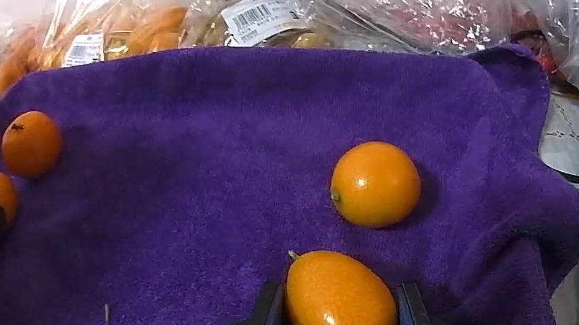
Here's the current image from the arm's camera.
Which of these is closer to the viewer: the purple towel @ (196,163) or the small orange @ (374,182)? the small orange
Determine the physical width of the small orange @ (374,182). Give it in centimetres. Roughly is fine. 3 cm
